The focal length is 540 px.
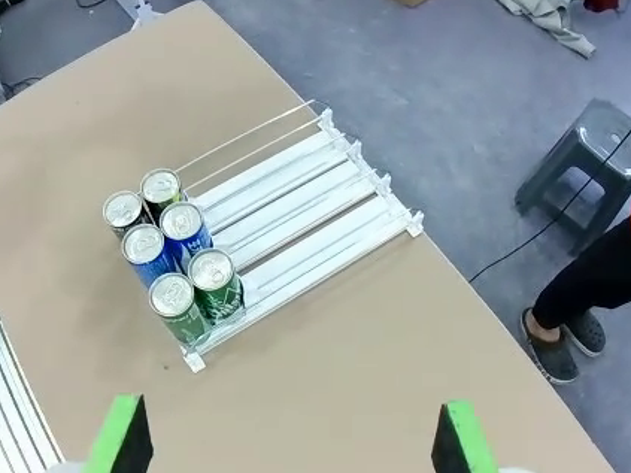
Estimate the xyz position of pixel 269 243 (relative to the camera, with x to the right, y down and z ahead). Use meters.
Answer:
(-0.065, 0.010, 0.758)

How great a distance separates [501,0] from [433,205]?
1.224 meters

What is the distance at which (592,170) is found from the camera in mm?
1502

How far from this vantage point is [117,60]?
0.936 meters

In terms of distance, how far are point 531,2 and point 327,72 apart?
1.083 metres

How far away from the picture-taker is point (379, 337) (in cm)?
70.3

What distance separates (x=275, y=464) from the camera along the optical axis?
2.057 ft

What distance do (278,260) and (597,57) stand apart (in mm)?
2224

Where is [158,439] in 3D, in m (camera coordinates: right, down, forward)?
(-0.200, 0.261, 0.637)

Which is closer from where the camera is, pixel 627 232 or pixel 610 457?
pixel 627 232

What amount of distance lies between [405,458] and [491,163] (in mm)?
1513

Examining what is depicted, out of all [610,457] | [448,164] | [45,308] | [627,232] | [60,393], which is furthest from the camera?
[448,164]

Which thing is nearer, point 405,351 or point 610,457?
point 405,351

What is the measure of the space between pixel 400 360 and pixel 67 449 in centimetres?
46.4

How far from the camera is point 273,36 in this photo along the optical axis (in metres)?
2.183

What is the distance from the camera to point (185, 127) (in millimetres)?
859

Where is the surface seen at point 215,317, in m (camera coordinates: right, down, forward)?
(-0.124, 0.100, 0.654)

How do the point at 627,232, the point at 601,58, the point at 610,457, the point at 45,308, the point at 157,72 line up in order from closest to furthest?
the point at 45,308
the point at 157,72
the point at 627,232
the point at 610,457
the point at 601,58

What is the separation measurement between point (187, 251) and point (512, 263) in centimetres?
139.9

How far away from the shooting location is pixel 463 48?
2.189 m

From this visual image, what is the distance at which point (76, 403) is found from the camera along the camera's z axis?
2.143ft

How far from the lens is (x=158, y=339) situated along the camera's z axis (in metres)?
0.697
